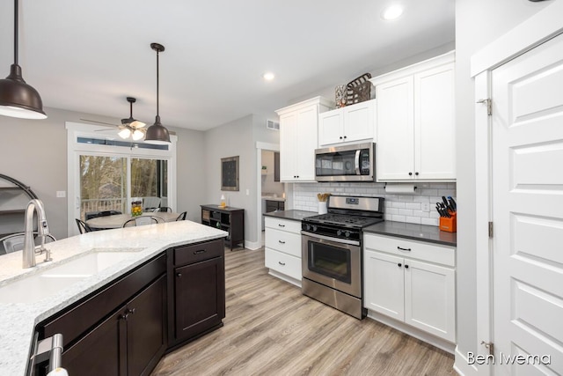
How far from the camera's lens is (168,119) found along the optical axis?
17.1ft

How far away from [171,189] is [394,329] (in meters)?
5.23

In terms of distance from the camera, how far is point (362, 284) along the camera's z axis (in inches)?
94.5

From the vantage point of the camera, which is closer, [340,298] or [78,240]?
[78,240]

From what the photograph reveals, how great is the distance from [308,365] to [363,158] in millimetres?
2005

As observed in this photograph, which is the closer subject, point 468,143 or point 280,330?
point 468,143

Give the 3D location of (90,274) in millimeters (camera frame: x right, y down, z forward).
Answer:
(-1363, 614, 1716)

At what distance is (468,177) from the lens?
1658mm

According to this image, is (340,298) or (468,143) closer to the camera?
(468,143)

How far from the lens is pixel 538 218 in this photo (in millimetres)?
1270

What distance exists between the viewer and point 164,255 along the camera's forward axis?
1.86 m

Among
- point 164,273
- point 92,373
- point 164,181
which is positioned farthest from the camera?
point 164,181

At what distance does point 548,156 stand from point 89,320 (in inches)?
94.8

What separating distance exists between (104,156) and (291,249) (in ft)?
14.5

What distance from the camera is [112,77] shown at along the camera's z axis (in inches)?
123

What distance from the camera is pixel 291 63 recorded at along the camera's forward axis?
281cm

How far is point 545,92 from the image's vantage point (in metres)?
1.22

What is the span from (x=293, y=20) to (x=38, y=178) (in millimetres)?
5026

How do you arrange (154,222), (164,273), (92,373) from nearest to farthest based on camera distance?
(92,373) < (164,273) < (154,222)

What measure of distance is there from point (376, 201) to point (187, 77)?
2865mm

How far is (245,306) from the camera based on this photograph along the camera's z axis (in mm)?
2670

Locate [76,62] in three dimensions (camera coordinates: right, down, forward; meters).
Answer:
(-2.32, -1.42, 2.73)

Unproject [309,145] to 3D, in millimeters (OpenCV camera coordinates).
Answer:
(381, -580, 3309)
